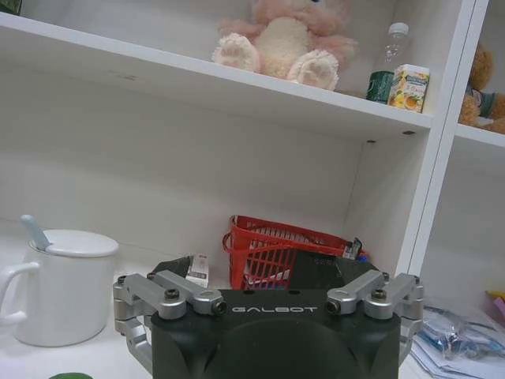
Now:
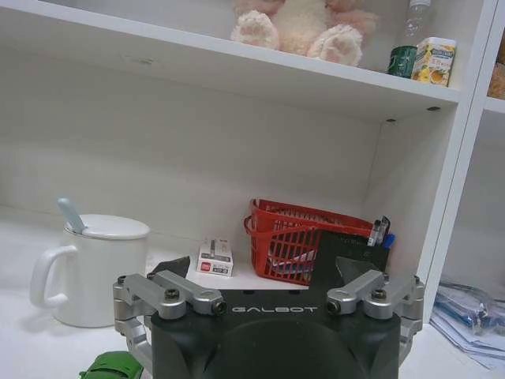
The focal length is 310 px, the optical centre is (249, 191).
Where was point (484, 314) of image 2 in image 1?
[455, 338]
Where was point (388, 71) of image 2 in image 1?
[367, 94]
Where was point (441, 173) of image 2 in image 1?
[414, 196]
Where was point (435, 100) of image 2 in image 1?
[408, 125]
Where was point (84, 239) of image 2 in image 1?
[48, 256]
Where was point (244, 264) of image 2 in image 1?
[221, 281]
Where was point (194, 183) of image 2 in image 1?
[176, 198]
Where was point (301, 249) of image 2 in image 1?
[276, 268]
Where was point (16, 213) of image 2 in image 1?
out of view
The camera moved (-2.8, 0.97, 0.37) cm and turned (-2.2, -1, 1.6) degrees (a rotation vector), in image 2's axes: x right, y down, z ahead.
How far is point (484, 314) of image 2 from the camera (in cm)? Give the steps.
Same point in image 1: (455, 338)
Lens distortion: small
Without the rotation = (455, 338) rotated by (2.2, 1, -1.6) degrees = (463, 320)
Parallax in x = 463 - 484 = -21 px
Pixels from centre = 463 - 249 = 214 px
Depth = (focal length * move right - pixels from centre * move ahead) / parallax = (310 * (-2.8) - 214 * 0.37) / (-21) = (-868 - 79.18) / (-21) = -947.18 / (-21) = 45.1 cm
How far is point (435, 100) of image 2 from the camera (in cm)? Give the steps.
Same point in image 1: (408, 125)
Lens distortion: small
Without the rotation = (408, 125) rotated by (2.2, 1, -1.6) degrees = (414, 107)
Parallax in x = 414 - 435 = -21 px
Pixels from centre = 414 - 249 = 165 px
Depth = (focal length * move right - pixels from centre * move ahead) / parallax = (310 * (-2.8) - 165 * 0.37) / (-21) = (-868 - 61.05) / (-21) = -929.05 / (-21) = 44.2 cm
